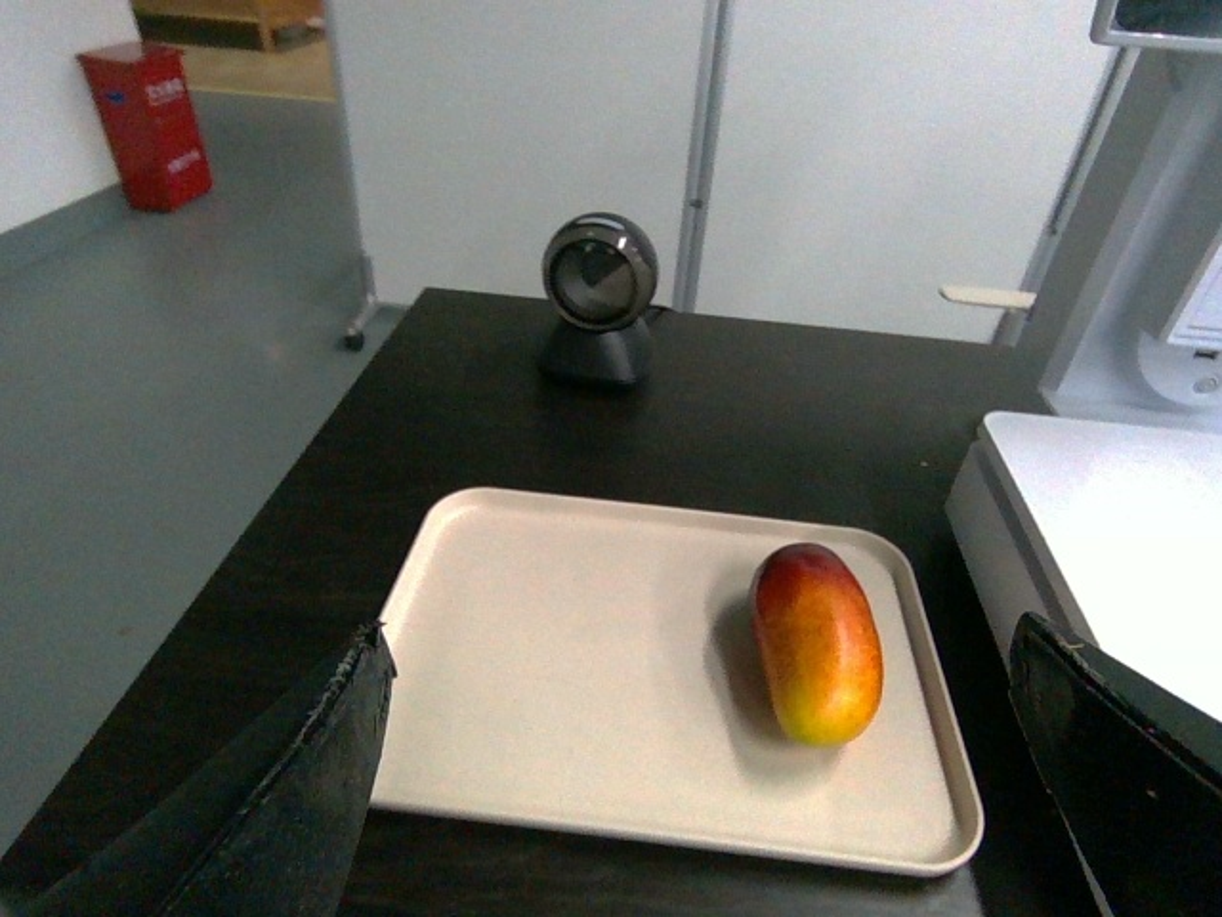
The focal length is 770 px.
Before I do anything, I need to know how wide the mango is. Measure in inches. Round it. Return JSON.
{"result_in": 2}

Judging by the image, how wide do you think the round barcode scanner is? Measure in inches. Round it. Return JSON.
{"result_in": 3}

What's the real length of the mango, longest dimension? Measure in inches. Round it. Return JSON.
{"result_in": 4}

